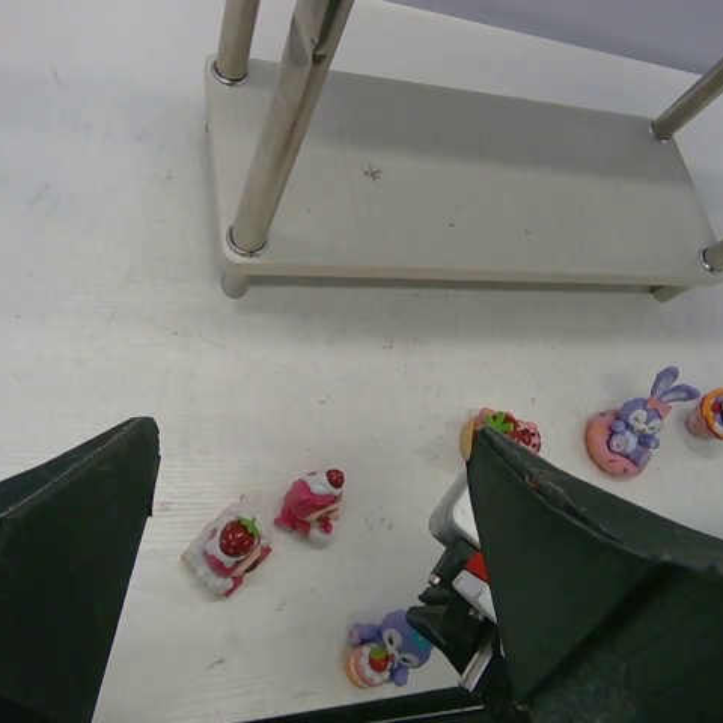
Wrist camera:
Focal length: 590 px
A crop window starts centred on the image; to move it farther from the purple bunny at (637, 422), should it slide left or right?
left
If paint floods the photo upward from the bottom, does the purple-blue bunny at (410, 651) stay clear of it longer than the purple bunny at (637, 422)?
no
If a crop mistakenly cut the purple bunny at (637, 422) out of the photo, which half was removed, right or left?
right
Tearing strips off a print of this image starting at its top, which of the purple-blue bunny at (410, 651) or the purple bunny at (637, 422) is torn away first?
the purple bunny
